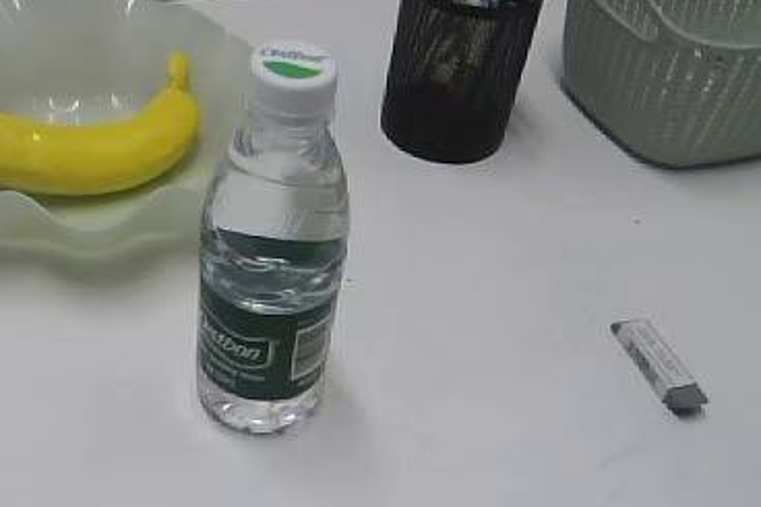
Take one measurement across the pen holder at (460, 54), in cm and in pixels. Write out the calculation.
Actual size ~ 7.4 cm
Edges: (396, 34), (520, 72)
Size in the image = sqrt((520 - 396)**2 + (72 - 34)**2) = 130 px
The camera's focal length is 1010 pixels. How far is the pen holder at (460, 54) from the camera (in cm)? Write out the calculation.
Depth = focal length * actual size / size in the image = 1010 * 7.4 / 130 = 57.5 cm
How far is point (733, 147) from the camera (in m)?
0.616
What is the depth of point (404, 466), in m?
0.450
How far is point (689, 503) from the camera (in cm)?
45.2
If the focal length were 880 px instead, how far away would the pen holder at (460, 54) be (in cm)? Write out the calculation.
Depth = focal length * actual size / size in the image = 880 * 7.4 / 130 = 50.1 cm
